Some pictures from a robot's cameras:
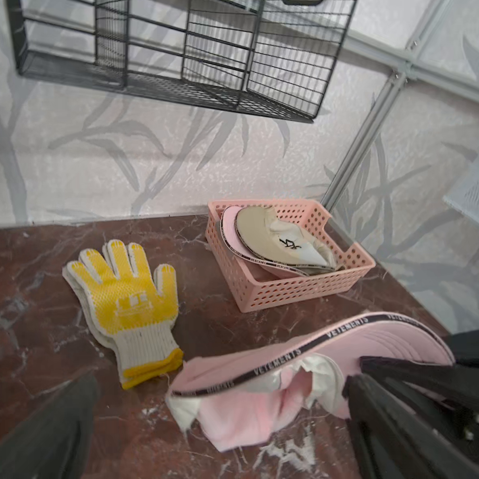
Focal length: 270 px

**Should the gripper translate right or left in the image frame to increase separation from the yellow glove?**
right

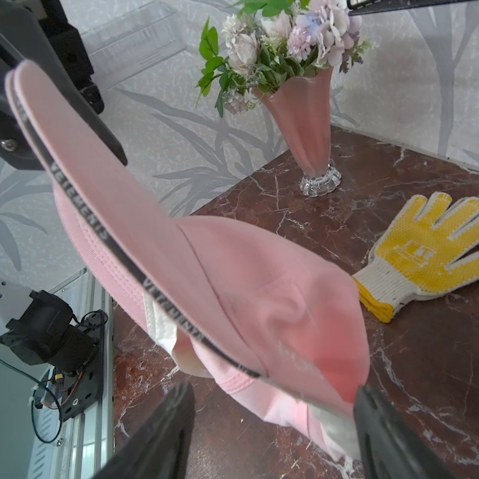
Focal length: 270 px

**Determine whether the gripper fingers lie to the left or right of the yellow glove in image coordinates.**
left

